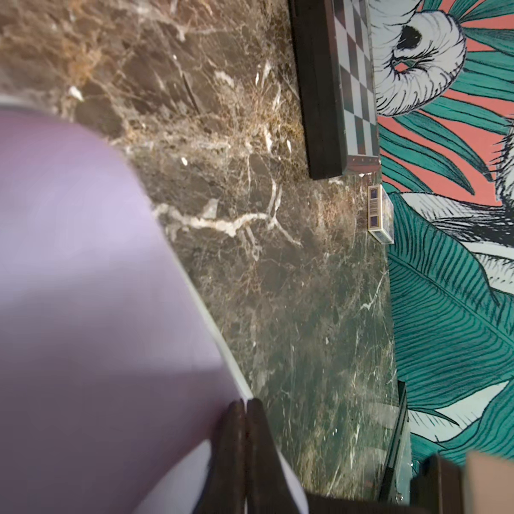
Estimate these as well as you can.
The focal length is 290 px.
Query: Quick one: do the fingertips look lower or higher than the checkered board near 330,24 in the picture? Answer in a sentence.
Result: In the picture, the fingertips appear lower than the checkered board near 330,24.
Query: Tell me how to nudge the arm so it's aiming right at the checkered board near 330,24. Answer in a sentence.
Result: The move is 2.7 inches to the right and 5.2 inches up.
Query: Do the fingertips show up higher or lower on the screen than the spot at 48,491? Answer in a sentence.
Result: The fingertips are higher in the photo.
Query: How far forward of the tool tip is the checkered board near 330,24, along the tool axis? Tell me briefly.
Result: The checkered board near 330,24: 7.9 inches.
